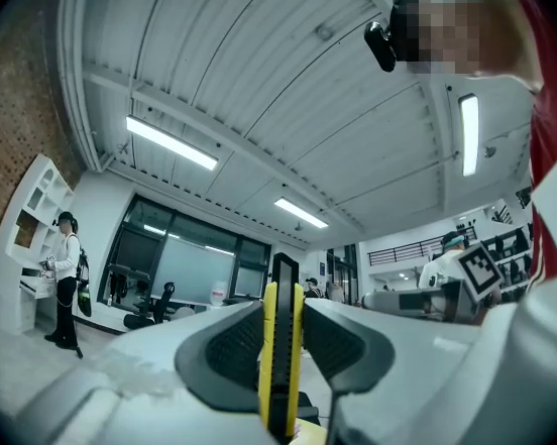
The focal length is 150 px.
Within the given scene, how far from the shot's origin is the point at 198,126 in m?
1.36

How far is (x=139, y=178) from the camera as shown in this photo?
7.374 feet

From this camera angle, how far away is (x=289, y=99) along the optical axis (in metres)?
1.26

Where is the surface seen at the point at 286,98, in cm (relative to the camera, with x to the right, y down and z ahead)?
(7.5, -122.4, 125.5)

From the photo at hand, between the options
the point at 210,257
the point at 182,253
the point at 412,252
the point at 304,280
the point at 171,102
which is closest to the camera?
the point at 171,102

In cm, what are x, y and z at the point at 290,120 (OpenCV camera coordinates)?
(12.6, -111.0, 147.2)

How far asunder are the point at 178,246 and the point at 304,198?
271.3cm

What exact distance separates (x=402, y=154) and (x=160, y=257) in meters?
4.32

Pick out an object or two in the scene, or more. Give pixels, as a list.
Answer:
- knife (283, 355)

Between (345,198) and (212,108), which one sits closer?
(212,108)

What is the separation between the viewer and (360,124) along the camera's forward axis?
137.4 centimetres

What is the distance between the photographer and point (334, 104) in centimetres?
124.3

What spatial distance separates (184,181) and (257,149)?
1.68m

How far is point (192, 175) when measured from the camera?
2.37m

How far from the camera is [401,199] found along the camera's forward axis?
2.34m

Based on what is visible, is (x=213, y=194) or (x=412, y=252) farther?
(x=412, y=252)

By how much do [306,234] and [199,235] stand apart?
272.5 cm

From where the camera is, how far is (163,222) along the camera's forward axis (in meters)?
2.75
